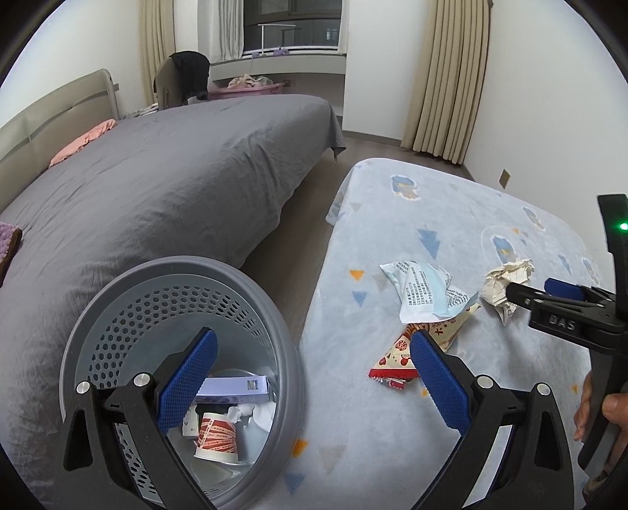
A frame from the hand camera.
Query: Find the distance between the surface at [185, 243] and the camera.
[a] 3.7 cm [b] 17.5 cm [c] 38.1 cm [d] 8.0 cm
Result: [c] 38.1 cm
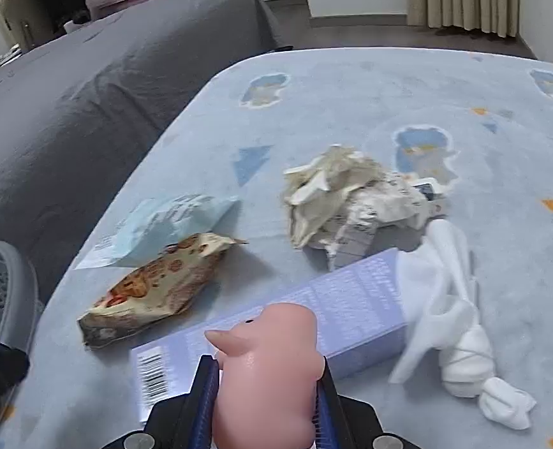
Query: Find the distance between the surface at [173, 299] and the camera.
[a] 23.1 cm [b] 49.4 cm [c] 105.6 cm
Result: [a] 23.1 cm
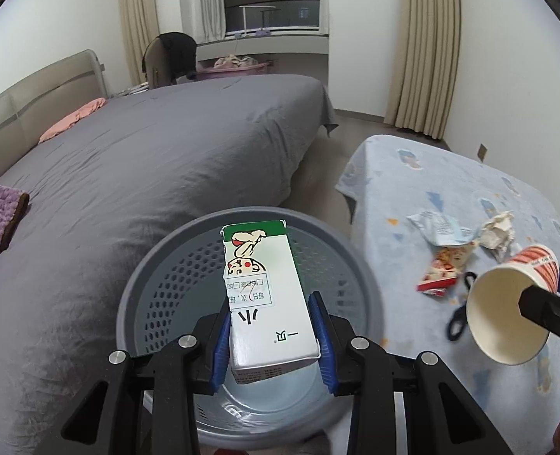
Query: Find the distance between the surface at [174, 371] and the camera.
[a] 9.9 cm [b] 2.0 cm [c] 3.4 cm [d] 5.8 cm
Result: [d] 5.8 cm
